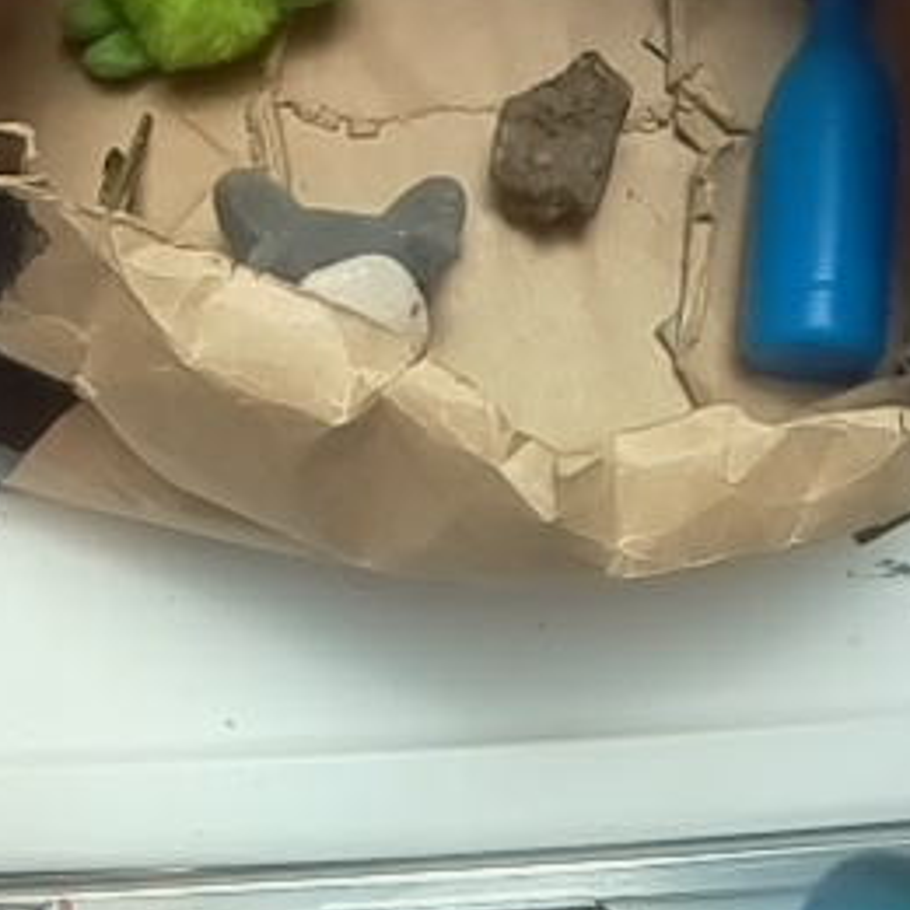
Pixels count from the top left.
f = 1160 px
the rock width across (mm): 29
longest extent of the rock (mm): 41
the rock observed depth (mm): 276
